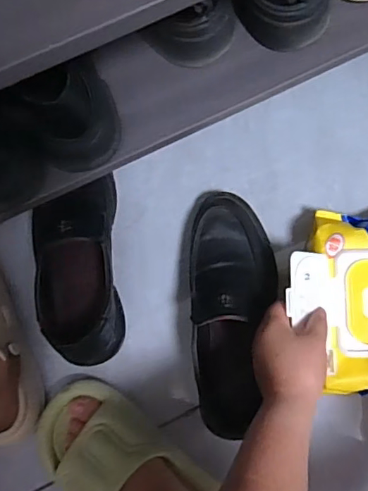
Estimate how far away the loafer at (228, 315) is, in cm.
56.9
